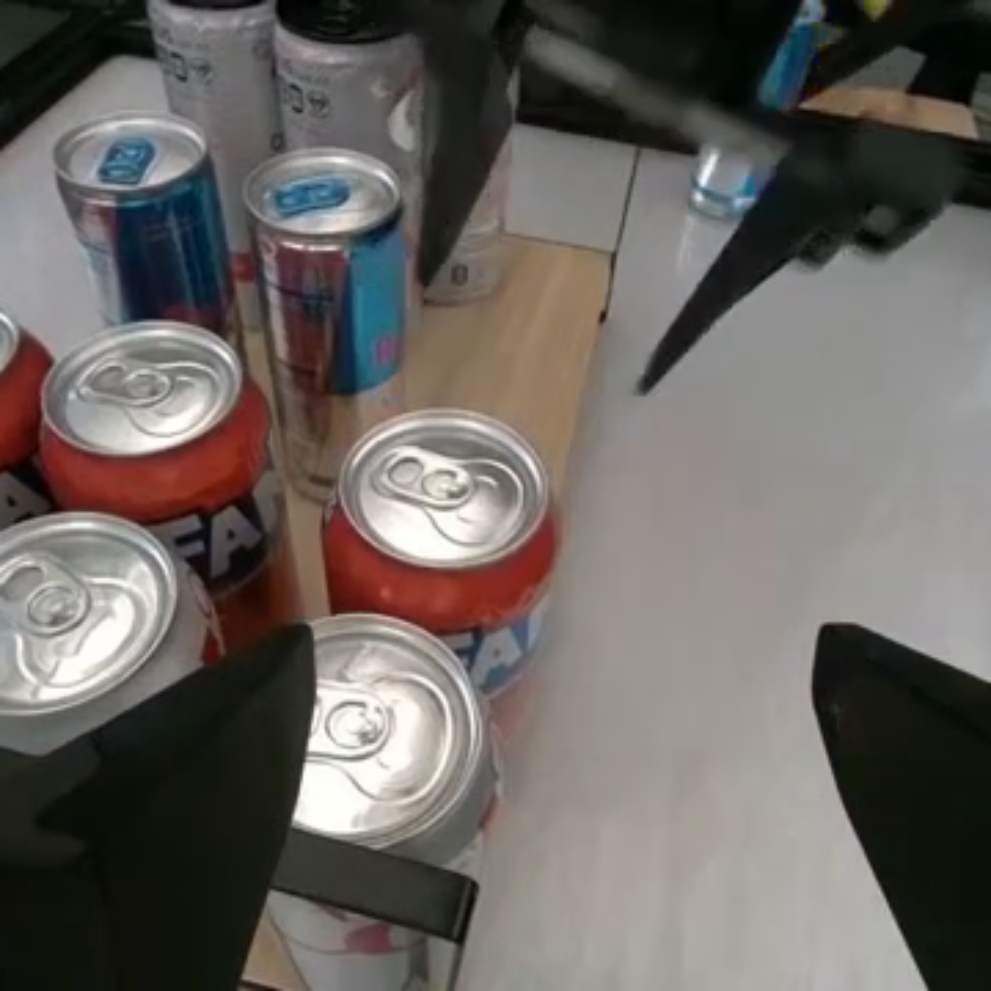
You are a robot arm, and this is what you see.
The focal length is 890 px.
Vertical direction in the photo, the silver Diet Coke can @ (397, 796) to the silver-and-red cola can @ (441, 521): up.
To line the silver Diet Coke can @ (397, 796) up with the gripper, the robot's other arm would have to move it in this image to the right.
In image coordinates, the gripper lies on the following side of the silver-and-red cola can @ (441, 521): right.
